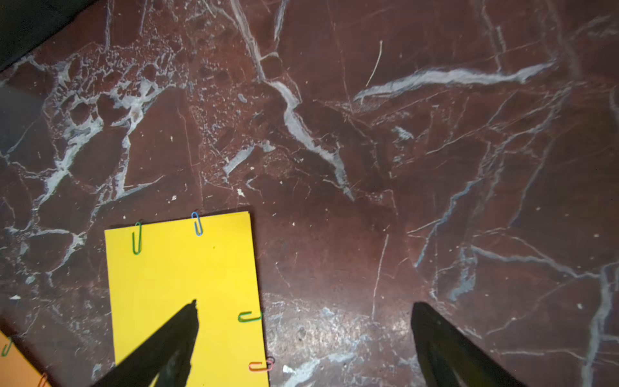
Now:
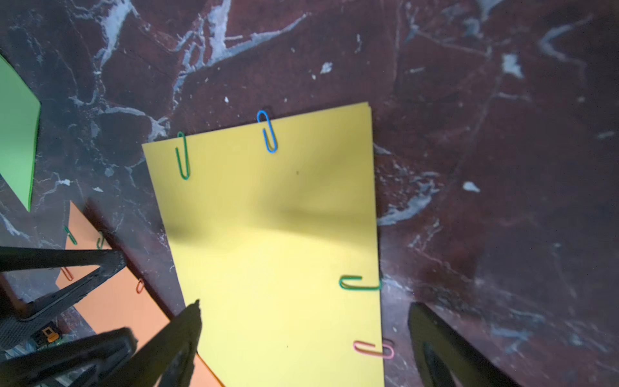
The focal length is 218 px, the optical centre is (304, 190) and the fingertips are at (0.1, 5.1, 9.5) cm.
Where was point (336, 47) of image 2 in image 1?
[177, 189]
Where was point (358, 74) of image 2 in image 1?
[187, 200]
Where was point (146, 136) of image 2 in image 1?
[68, 246]
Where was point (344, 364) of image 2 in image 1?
[244, 383]
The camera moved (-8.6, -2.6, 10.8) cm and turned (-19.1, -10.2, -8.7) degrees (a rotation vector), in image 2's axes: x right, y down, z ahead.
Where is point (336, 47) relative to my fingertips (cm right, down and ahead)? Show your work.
Same point in image 1: (177, 189)
Lens distortion: small
Corrected for the turn = (177, 189) rotated by (19.1, 10.2, 8.7) degrees = (225, 100)
Parallax in x = 225 - 336 = -111 px
Pixels from centre = 225 - 304 = -79 px
Depth = (focal length * move right - pixels from centre * move ahead) / parallax = (218 * (-8.6) - (-79) * 10.8) / (-111) = (-1874.8 - (-853.2)) / (-111) = -1021.6 / (-111) = 9.2 cm
Right of the camera ≈ 1.4 cm
Down from the camera ≈ -5.6 cm
From the fingertips = (right, down, depth) - fingertips = (1.4, -5.6, 9.2) - (0.1, 5.1, 9.5) = (1.3, -10.7, -0.3) cm
Between the fingers? no
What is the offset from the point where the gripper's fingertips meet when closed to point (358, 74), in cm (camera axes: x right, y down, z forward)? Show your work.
Same point in image 1: (187, 200)
Lens distortion: small
Corrected for the turn = (187, 200) rotated by (19.1, 10.2, 8.7) degrees = (234, 113)
Parallax in x = 234 - 358 = -124 px
Pixels from centre = 234 - 304 = -70 px
Depth = (focal length * move right - pixels from centre * move ahead) / parallax = (218 * (-8.6) - (-70) * 10.8) / (-124) = (-1874.8 - (-756)) / (-124) = -1118.8 / (-124) = 9.0 cm
Right of the camera ≈ 2.2 cm
Down from the camera ≈ -4.5 cm
From the fingertips = (right, down, depth) - fingertips = (2.2, -4.5, 9.0) - (0.1, 5.1, 9.5) = (2.1, -9.6, -0.5) cm
Between the fingers? no
